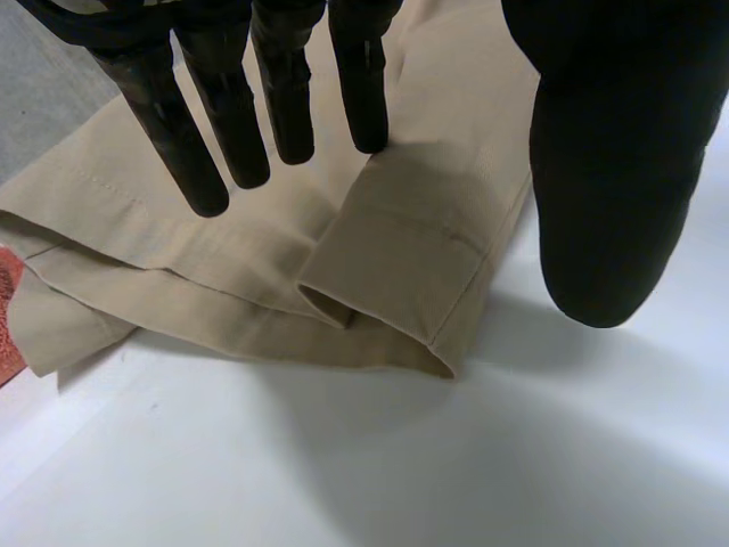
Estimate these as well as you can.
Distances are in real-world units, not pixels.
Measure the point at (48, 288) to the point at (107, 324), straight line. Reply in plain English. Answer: Best guess: 32 mm.
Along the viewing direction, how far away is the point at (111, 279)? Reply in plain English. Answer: The camera is 204 mm from the point at (111, 279).
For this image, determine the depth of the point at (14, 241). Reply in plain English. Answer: Close to 204 mm.
